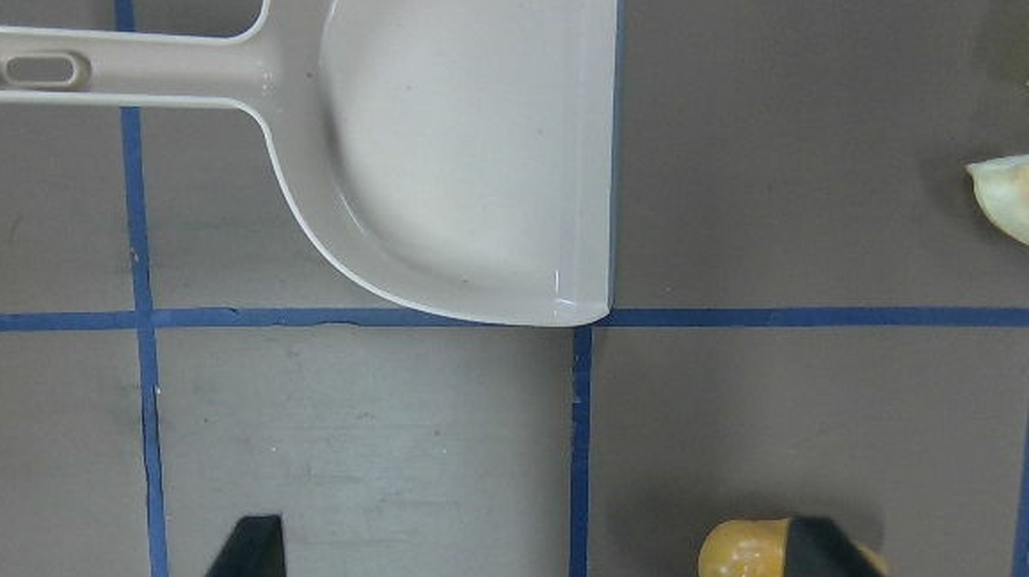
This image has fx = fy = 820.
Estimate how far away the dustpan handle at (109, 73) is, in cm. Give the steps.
Physical size ≈ 3.1 cm
Opposite edges: (108, 103), (111, 32)
Apparent size = sqrt((111 - 108)^2 + (103 - 32)^2) = 71 px
Depth = focal length * physical size / apparent size = 820 * 3.1 / 71 = 35.8 cm
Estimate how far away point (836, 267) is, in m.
0.437
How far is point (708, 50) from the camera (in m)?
0.429
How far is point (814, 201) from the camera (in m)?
0.434
